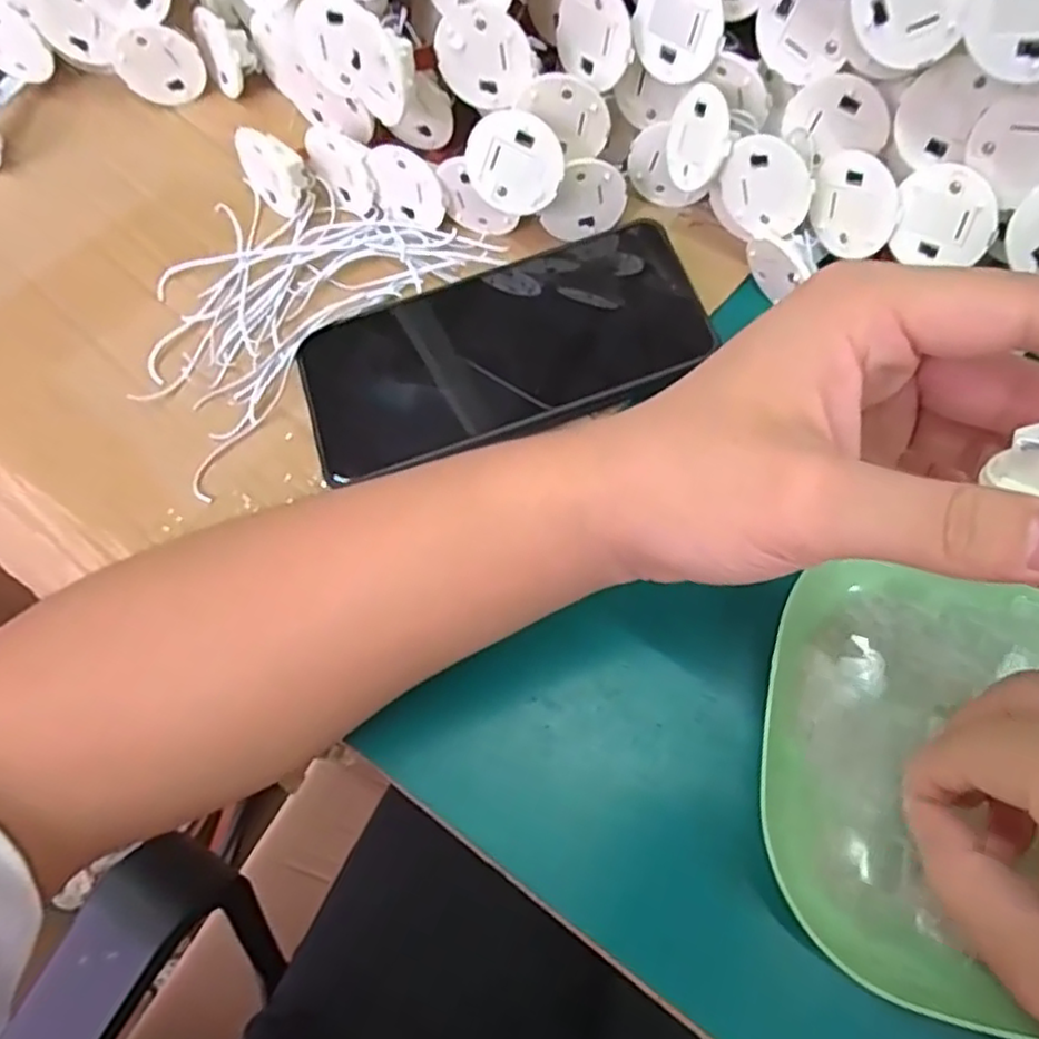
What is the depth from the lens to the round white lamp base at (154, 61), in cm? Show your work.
Opposite edges: (113, 66), (205, 66)
True span across the view ≈ 4.5 cm
Span in the image = 205 - 113 = 92 px
Focal length ≈ 750 px
Distance = focal length * true span / span in the image = 750 * 4.5 / 92 = 36.7 cm
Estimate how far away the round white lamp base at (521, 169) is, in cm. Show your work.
Opposite edges: (514, 109), (514, 216)
True span across the view ≈ 4.3 cm
Span in the image = 216 - 109 = 107 px
Distance = focal length * true span / span in the image = 750 * 4.3 / 107 = 30.1 cm
